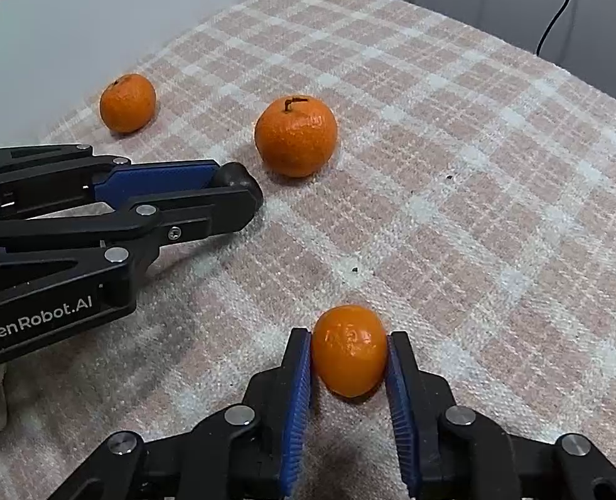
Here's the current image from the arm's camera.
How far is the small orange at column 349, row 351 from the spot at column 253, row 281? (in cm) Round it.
6 cm
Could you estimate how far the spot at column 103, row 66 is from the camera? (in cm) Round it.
26 cm
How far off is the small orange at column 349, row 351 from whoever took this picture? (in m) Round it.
0.11 m
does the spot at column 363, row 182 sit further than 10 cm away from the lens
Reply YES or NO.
YES
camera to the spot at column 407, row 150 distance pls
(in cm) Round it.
17 cm
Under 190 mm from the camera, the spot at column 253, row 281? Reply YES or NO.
YES
